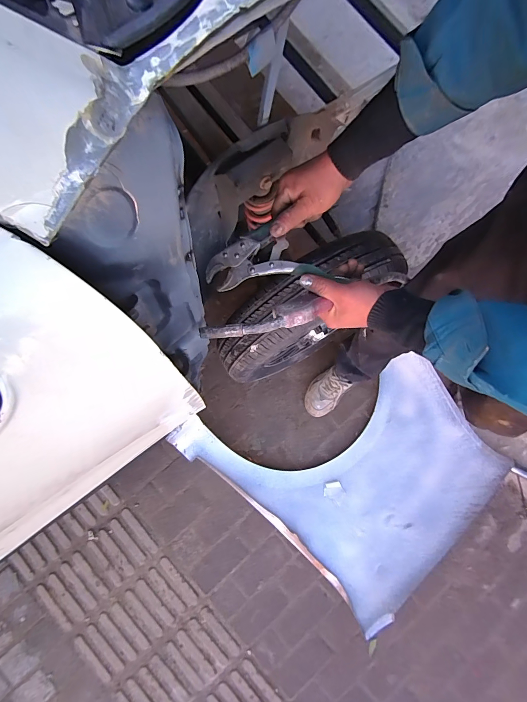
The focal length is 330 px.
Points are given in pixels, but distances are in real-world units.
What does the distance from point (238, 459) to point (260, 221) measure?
0.71 m

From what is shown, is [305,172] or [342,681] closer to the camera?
[305,172]

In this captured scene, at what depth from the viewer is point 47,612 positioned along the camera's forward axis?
91.9 centimetres

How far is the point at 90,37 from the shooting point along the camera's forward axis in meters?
0.20

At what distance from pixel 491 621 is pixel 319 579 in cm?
59.1

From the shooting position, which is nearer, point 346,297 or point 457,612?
point 346,297

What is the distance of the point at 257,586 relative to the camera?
100.4 centimetres

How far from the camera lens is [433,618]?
3.398 feet

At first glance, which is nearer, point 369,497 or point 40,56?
point 40,56

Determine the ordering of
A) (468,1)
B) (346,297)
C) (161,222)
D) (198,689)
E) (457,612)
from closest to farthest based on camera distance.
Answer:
1. (161,222)
2. (468,1)
3. (346,297)
4. (198,689)
5. (457,612)

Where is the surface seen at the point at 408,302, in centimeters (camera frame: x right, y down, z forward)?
(18.9, -6.0, 45.7)

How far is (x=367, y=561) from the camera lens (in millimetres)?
1002

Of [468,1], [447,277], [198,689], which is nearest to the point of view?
[468,1]

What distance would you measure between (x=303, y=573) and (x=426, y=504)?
45.4 centimetres

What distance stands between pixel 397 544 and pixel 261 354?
772 mm

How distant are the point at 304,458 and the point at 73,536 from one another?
2.598 ft

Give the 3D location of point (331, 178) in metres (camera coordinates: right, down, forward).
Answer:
(0.089, -0.231, 0.478)

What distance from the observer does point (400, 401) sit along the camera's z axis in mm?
1155

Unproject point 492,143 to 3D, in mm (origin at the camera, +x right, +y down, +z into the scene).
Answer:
(798, -719, 1279)

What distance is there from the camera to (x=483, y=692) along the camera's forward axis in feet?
3.34

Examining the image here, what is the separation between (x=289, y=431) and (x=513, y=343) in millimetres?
863

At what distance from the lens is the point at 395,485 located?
3.541 ft

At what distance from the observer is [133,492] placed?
1.02 metres
